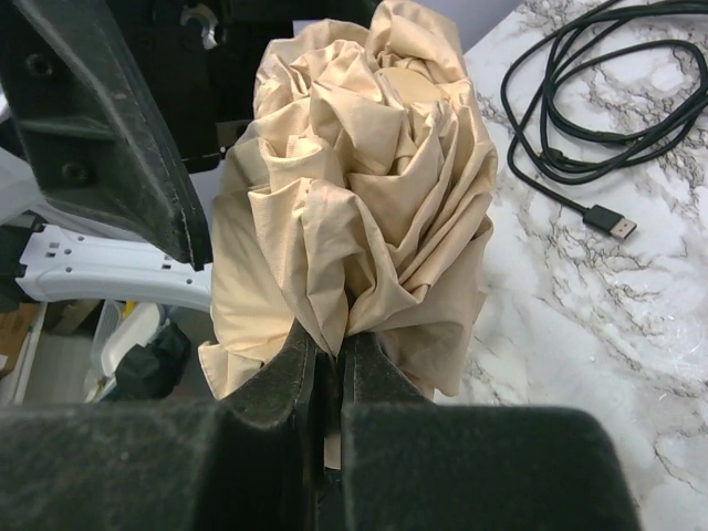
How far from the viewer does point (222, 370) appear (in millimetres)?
158

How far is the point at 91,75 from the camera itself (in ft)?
0.32

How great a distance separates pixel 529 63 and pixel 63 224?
0.54 metres

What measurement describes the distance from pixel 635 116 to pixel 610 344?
0.22 meters

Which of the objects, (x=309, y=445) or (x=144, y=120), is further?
(x=144, y=120)

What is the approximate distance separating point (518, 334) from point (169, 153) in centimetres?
35.6

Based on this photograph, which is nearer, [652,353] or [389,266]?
[389,266]

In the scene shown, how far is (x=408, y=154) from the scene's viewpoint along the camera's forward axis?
110 mm

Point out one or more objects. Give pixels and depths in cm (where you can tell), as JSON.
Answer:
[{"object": "umbrella fabric", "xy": [365, 188], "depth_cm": 10.8}, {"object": "black USB cable", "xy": [586, 111]}]

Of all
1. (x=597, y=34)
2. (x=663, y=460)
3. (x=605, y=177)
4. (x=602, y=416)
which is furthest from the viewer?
(x=597, y=34)

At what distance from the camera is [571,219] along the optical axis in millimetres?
399

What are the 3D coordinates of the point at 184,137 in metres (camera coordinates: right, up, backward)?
(-0.063, 0.047, -0.156)

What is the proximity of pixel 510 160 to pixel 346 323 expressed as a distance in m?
0.41

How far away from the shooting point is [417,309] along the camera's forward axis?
0.12m

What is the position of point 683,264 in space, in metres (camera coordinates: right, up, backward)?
(0.249, 0.002, -0.328)

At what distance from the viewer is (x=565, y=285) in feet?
1.24

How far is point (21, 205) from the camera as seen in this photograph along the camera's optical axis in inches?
11.85

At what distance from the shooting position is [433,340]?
124mm
